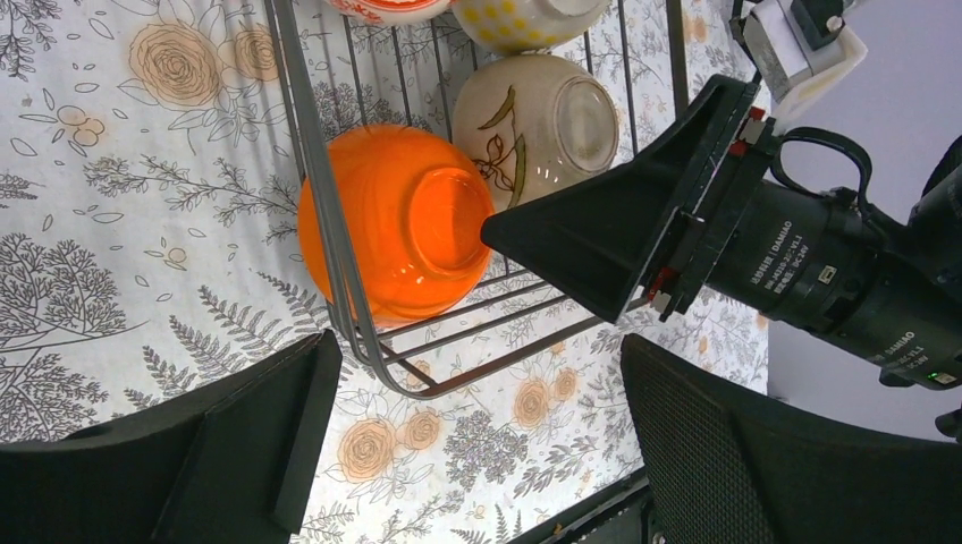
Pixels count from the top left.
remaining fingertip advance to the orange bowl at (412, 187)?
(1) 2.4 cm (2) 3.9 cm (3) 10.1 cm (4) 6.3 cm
(3)
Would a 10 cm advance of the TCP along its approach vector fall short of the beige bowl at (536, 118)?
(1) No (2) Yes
(2)
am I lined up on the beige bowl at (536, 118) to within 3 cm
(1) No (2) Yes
(1)
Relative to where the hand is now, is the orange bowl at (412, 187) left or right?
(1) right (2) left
(2)
